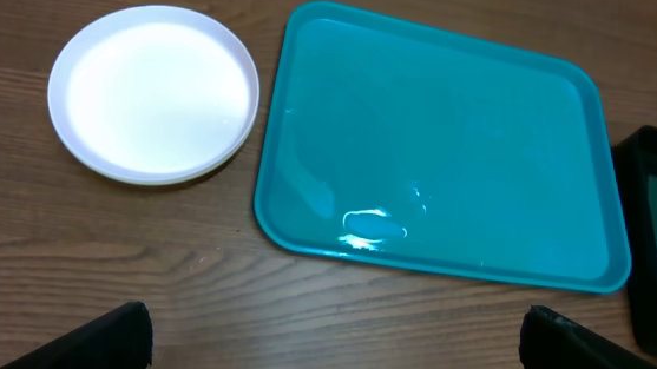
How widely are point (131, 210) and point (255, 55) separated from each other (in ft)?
0.686

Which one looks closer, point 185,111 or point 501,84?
point 185,111

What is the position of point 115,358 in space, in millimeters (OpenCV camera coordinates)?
(-45, 37, 81)

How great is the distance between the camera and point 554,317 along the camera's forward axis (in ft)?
0.273

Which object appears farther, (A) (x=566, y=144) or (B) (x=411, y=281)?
(A) (x=566, y=144)

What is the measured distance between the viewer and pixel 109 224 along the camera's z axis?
1.107 ft

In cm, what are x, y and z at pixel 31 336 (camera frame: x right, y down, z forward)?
(-23.0, 11.8, 29.8)

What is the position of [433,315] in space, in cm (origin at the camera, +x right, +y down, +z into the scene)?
(10.1, 12.6, 36.4)

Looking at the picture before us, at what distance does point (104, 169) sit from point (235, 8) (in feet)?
0.784

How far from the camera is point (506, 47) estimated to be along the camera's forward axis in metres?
0.490

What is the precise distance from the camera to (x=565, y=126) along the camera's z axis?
1.572 feet

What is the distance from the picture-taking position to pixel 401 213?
0.393 m

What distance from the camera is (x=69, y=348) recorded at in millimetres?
69

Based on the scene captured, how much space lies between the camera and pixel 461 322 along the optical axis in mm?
366

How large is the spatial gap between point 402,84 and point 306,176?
0.169 metres

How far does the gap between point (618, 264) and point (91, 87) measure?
22.70 inches

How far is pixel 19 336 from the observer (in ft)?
0.972

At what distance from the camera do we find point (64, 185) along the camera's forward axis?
1.122 feet

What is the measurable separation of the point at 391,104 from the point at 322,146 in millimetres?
101

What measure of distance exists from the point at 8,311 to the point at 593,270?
0.555 metres

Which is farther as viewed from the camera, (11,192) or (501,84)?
(501,84)
